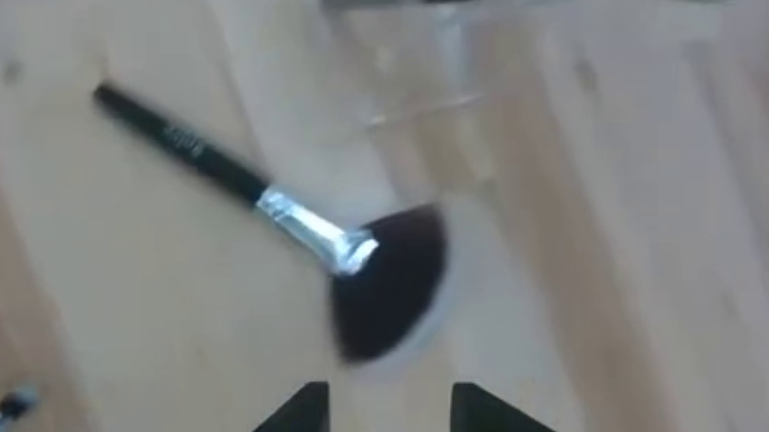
- If motion from the thin dark handle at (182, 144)'s position to the silver ferrule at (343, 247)'s position continued one more equal step, would it end up to the right or left of the silver ferrule? Answer in JSON.
- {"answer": "right"}
- Calling sorted(objects, key=lambda o: o.y) on pixel coordinates with y pointing down, which is last, the silver ferrule or the thin dark handle? Answer in JSON.
- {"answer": "the silver ferrule"}
- Turn the image a quarter turn anticlockwise: which of the silver ferrule or the thin dark handle is then nearer the right-hand edge? Answer in JSON.
- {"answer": "the silver ferrule"}
- If the camera image is displayed rotated a half-turn, which side, left or right, would the silver ferrule be on relative to the thin dark handle? Answer in JSON.
- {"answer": "left"}
